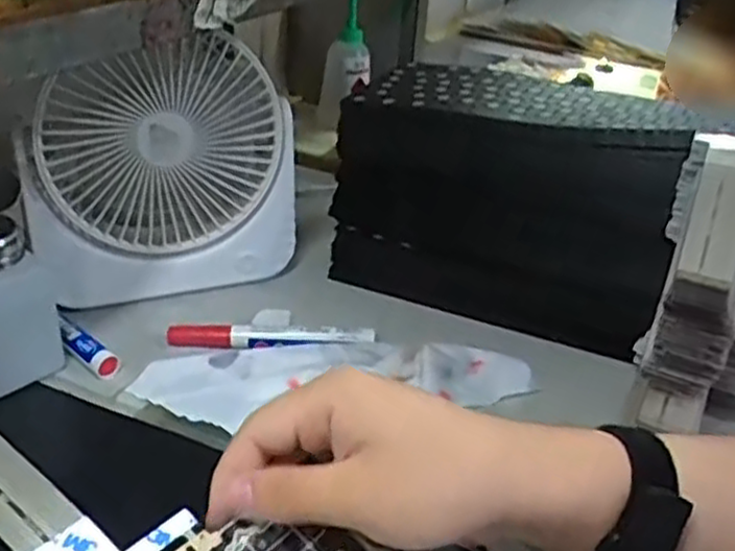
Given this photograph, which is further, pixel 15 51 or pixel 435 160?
pixel 435 160

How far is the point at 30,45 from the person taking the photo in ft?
1.029

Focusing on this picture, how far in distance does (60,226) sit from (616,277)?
0.383m

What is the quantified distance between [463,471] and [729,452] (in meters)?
0.135

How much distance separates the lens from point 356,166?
1.894ft

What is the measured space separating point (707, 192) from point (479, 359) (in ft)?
0.593

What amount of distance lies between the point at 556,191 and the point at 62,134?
0.335 metres

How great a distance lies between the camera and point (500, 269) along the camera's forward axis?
558 millimetres

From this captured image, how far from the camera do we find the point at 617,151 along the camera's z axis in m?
0.505

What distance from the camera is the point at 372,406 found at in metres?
0.304

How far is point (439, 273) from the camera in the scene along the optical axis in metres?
0.584

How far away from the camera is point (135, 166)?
53.0cm

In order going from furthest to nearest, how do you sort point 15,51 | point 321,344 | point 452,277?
1. point 452,277
2. point 321,344
3. point 15,51

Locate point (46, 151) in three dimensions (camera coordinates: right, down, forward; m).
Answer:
(-0.212, -0.082, 0.508)

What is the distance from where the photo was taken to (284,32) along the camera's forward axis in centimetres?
99.8

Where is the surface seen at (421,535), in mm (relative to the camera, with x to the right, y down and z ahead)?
(20, 99, 295)

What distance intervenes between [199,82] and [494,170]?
209mm

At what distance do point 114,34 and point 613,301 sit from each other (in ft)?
1.186

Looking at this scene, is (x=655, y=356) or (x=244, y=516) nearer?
(x=244, y=516)

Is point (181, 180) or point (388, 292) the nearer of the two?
point (181, 180)

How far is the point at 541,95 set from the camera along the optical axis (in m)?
0.578

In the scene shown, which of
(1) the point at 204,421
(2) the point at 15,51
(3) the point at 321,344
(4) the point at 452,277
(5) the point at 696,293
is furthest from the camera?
(4) the point at 452,277

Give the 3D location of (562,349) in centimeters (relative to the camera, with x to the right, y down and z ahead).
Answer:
(14.3, 5.4, 56.7)
